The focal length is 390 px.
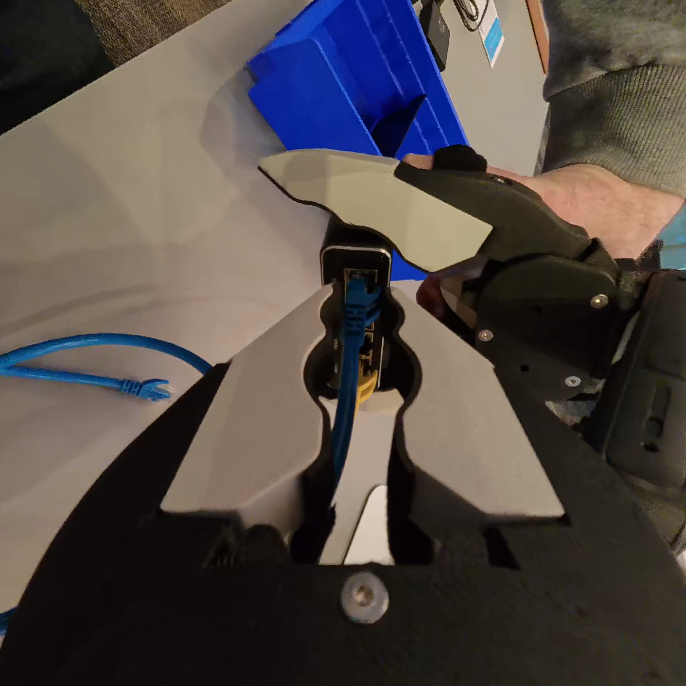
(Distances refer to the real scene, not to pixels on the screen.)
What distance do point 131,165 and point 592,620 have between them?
350mm

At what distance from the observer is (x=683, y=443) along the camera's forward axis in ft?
0.291

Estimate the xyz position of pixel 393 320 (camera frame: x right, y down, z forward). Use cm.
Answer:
(1.6, -0.7, 11.8)

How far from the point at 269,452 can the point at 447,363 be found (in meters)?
0.046

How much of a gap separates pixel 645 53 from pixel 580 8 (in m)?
0.038

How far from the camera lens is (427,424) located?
0.079 meters

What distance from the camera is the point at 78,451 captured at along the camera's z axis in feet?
0.859

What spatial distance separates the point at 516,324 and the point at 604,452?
0.237ft

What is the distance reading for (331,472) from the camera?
0.261 feet

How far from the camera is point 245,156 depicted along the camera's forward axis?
1.211 feet

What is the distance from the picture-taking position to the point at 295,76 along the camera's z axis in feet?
1.089

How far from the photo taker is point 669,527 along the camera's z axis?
0.266 ft

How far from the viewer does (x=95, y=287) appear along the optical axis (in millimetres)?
272

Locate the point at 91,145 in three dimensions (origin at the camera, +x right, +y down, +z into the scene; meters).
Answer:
(-0.172, -0.138, 0.274)

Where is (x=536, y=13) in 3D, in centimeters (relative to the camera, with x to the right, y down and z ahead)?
(70.4, -119.5, 133.1)

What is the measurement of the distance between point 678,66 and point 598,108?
0.031 metres

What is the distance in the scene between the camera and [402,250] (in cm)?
15.0
